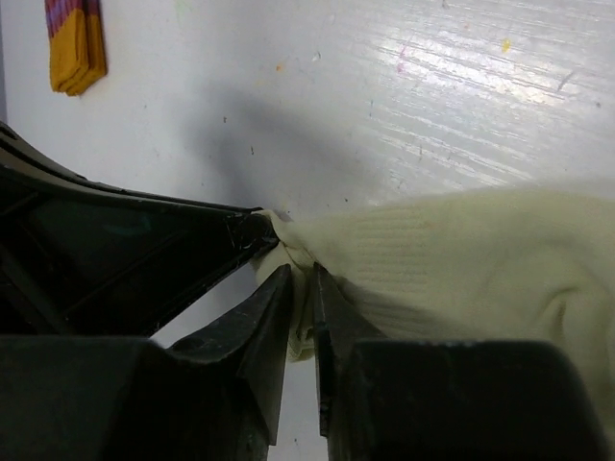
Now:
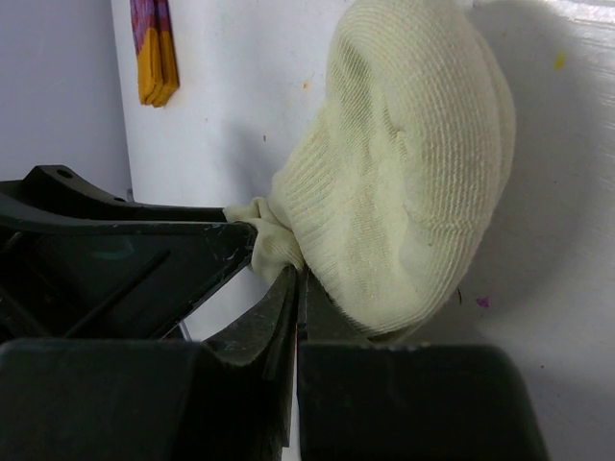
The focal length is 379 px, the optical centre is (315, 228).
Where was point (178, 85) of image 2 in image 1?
[105, 72]
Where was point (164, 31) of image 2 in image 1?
[93, 14]
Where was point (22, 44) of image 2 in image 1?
out of view
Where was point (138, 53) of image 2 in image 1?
[53, 35]
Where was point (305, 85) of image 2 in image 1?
[278, 68]
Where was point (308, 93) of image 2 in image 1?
[281, 75]
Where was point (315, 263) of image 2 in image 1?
moved
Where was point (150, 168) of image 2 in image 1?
hidden
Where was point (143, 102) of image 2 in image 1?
[56, 88]
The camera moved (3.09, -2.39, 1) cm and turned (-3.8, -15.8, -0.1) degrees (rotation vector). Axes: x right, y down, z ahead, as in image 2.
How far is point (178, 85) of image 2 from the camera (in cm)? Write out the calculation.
In image 1: (105, 72)
Lens distortion: small
Without the rotation = (105, 72) rotated by (3.8, 15.8, 0.1) degrees = (223, 59)
Shift in x = 223 − 178 = 45 px
Pixels from centre = 223 − 315 = -92 px
Depth = (focal length × move right − pixels from centre × move ahead) ÷ shift = (379 × 3.09 − (-92) × 1) ÷ 45 = (1171.11 − (-92)) ÷ 45 = 1263.11 ÷ 45 = 28.1 cm
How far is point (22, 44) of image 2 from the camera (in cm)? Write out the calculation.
In image 1: out of view, so can't triangulate
Depth by eye ≈ 52.1 cm
